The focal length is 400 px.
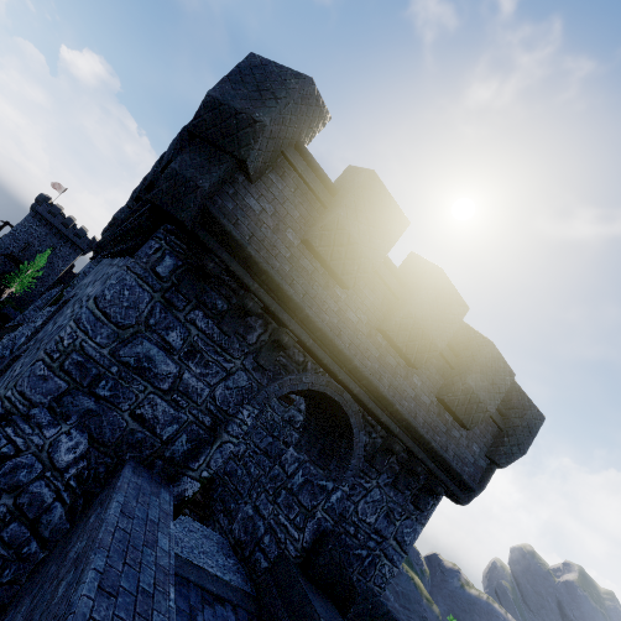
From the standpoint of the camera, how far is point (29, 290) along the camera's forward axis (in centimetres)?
5665

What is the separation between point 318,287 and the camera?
24.8ft

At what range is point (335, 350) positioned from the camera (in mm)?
7946

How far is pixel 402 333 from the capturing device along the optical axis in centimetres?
830

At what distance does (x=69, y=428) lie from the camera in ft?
19.3

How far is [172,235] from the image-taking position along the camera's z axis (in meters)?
6.59

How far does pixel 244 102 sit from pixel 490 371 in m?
7.86

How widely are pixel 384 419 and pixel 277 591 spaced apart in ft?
13.2

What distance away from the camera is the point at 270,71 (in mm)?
6499

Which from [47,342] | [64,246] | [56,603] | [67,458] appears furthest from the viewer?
[64,246]

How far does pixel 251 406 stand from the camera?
7551mm

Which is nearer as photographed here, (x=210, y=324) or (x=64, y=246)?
(x=210, y=324)

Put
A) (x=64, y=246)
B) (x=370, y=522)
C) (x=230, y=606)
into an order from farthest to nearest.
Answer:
(x=64, y=246), (x=370, y=522), (x=230, y=606)

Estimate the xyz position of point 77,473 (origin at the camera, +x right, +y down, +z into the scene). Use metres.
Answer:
(-3.69, 2.56, 6.00)

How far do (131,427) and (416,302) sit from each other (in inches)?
229

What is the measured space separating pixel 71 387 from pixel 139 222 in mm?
3127

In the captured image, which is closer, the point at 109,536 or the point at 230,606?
the point at 109,536

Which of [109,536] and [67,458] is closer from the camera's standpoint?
[109,536]

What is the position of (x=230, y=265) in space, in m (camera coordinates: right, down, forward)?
(-1.37, -0.78, 6.66)

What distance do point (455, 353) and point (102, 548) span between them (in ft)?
27.2

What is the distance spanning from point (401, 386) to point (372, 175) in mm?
4547

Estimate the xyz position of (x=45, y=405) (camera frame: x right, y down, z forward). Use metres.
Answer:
(-4.08, 1.45, 5.79)

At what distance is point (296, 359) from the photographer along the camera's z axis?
804 centimetres
